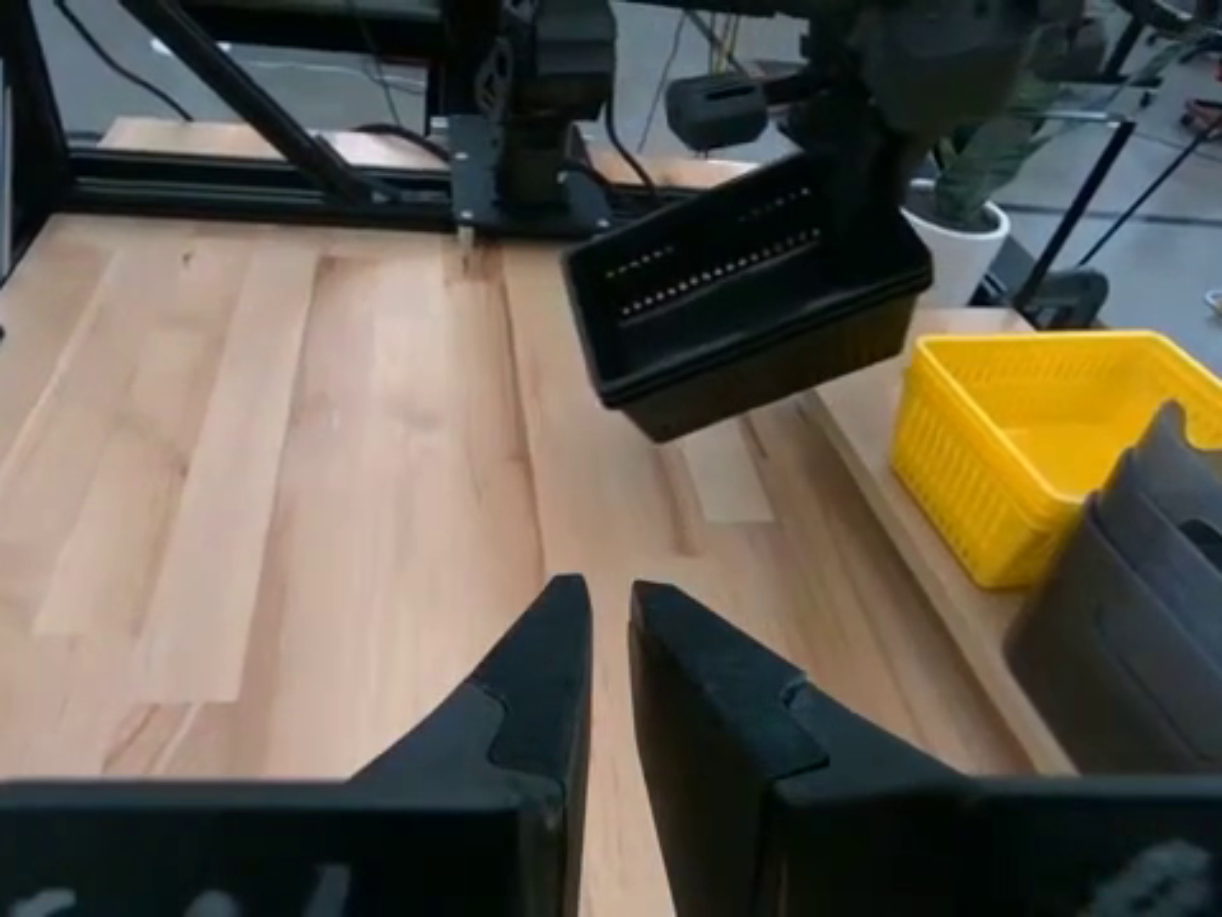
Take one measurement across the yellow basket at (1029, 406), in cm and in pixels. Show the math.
Real size ≈ 15.9 cm
Edge pixels: (913, 494), (1183, 352)
Size in the image = √((1183 − 913)² + (494 − 352)²) = 305 px
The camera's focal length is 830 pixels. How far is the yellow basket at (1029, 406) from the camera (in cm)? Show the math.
Distance from the camera = focal length × real size / size in the image = 830 × 15.9 / 305 = 43.3 cm
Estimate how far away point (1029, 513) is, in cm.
34.4
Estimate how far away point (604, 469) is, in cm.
47.9
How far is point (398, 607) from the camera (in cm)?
39.2
